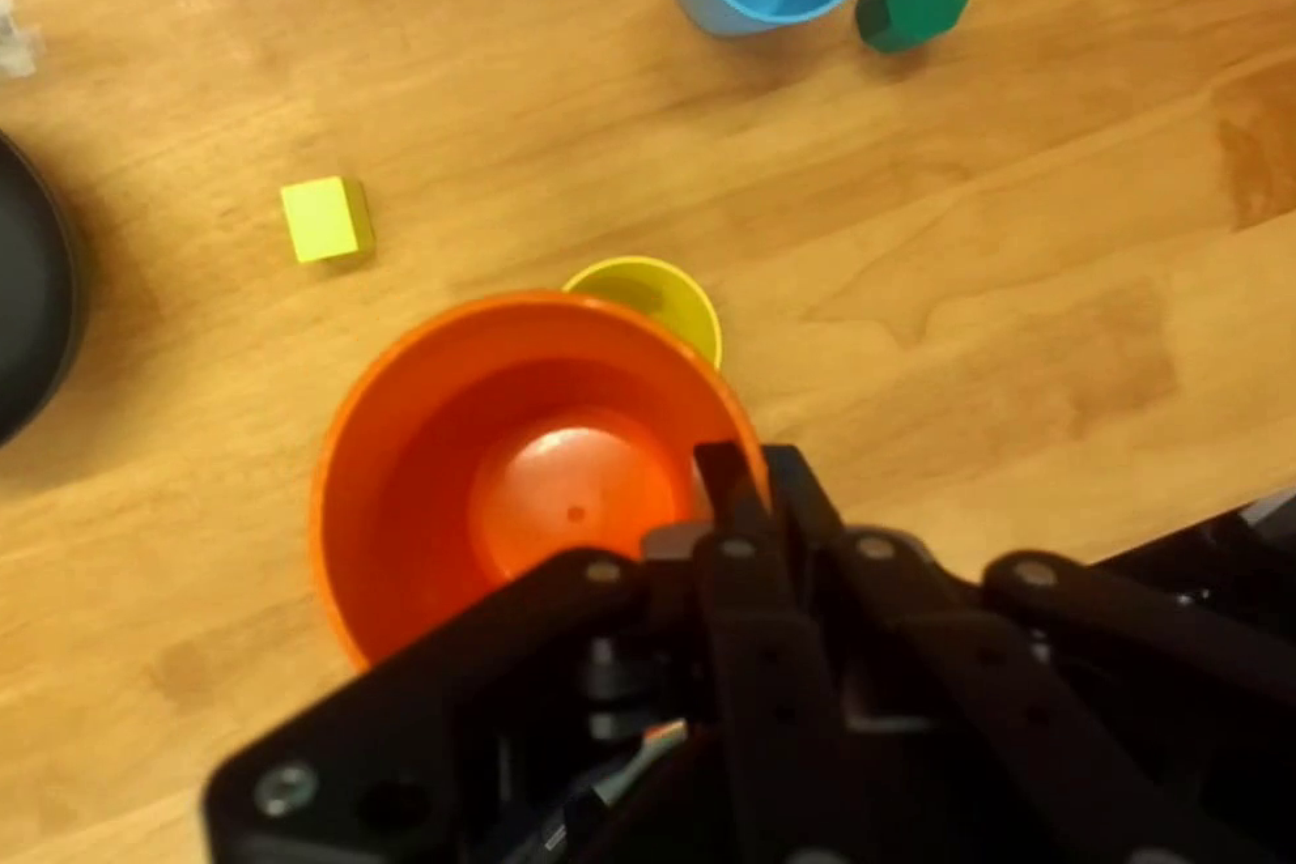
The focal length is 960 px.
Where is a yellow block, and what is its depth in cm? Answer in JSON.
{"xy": [326, 208], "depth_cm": 43.7}
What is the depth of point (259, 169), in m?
0.459
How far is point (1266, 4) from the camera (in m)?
0.488
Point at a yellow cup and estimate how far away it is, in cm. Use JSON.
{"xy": [646, 284], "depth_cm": 42.3}
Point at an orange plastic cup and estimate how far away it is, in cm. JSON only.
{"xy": [523, 421], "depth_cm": 22.1}
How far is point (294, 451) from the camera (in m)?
0.483
